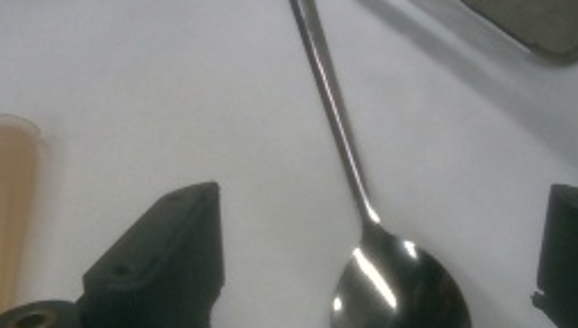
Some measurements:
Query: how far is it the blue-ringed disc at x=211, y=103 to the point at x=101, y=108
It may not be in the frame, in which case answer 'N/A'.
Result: N/A
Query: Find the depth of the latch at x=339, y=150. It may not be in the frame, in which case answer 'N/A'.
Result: N/A
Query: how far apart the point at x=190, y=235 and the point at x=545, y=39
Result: Estimated: 13.2 cm.
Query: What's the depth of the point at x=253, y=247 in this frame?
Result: Somewhere near 15.7 cm.
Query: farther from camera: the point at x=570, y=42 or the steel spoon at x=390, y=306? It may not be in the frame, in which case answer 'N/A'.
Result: Looks like the point at x=570, y=42.
